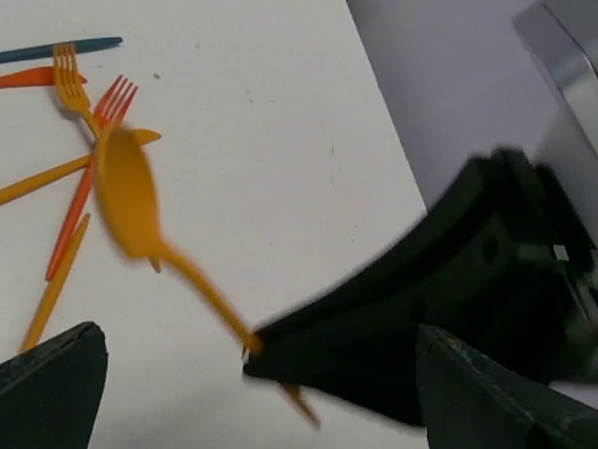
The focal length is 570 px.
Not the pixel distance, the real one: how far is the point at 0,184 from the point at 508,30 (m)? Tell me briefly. About 0.64m, straight-line.
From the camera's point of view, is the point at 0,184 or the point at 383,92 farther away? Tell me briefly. The point at 383,92.
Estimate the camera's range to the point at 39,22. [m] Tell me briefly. 0.43m or so.
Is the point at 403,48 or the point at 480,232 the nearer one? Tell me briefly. The point at 480,232, I think.
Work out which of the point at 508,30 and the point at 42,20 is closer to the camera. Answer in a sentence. The point at 42,20 is nearer the lens.
